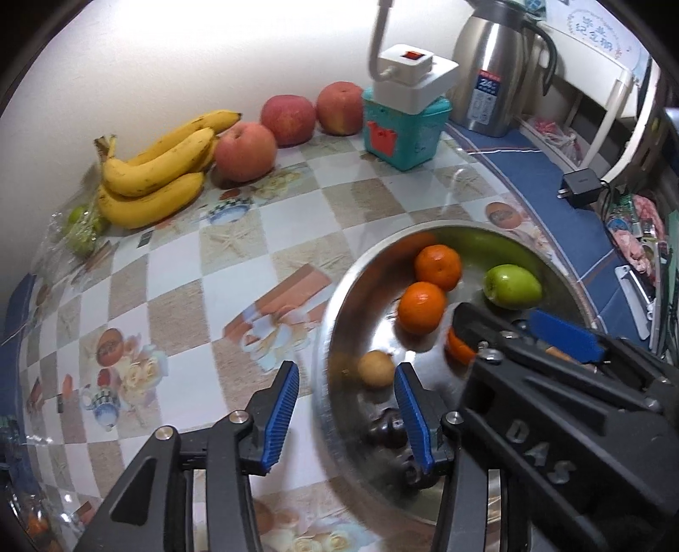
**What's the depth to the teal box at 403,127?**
roughly 21.4 cm

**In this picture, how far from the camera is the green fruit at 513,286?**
roughly 17.0 cm

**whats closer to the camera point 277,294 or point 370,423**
point 370,423

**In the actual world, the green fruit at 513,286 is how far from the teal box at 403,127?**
roughly 18.2 cm

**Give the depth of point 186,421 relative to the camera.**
roughly 15.9 cm

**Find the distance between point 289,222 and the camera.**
roughly 23.2 cm

